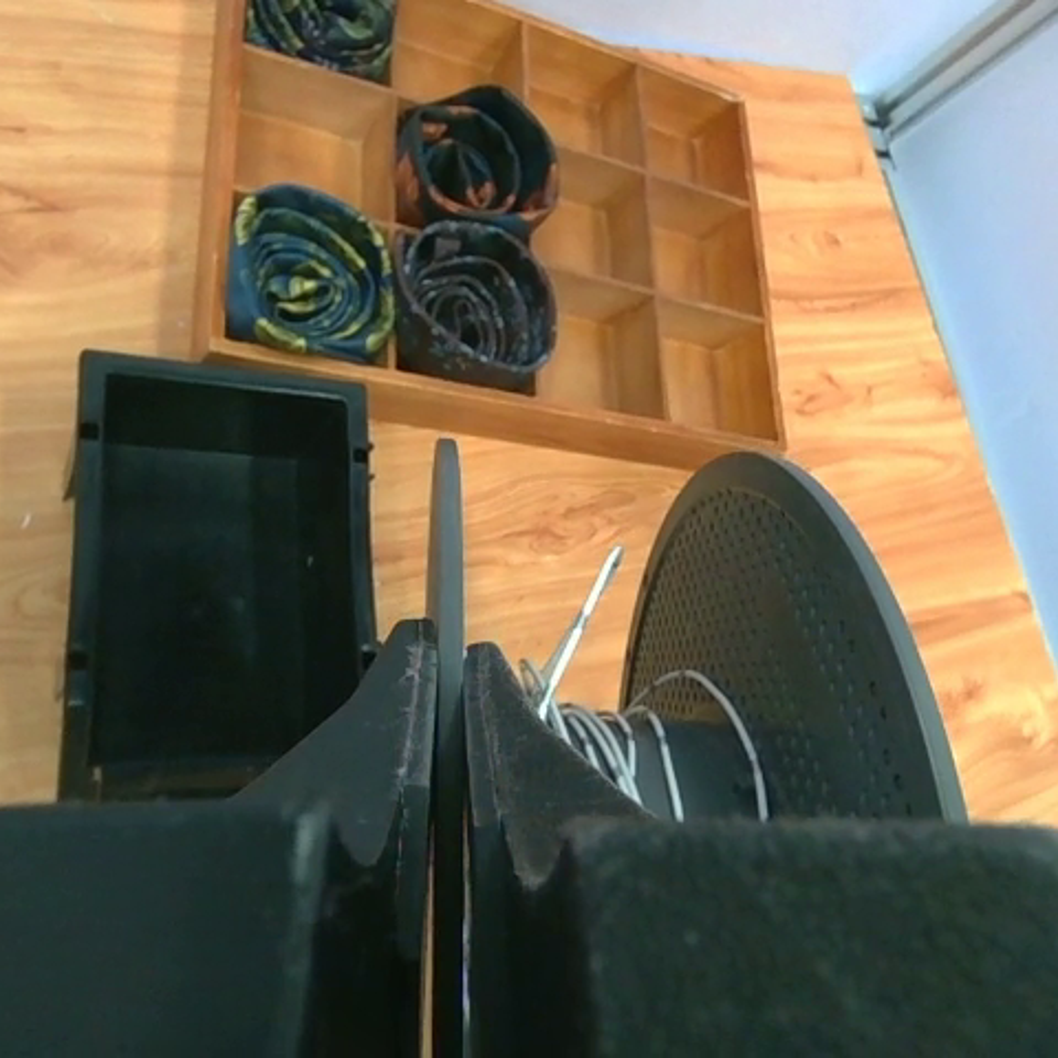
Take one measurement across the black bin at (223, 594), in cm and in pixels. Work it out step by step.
Physical span ≈ 11.6 cm
Edge pixels: (73, 575), (370, 584)
Apparent span = sqrt((370 - 73)^2 + (584 - 575)^2) = 297 px
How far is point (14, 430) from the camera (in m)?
0.43
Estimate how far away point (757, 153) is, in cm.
71.2
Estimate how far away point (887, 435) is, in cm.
69.5
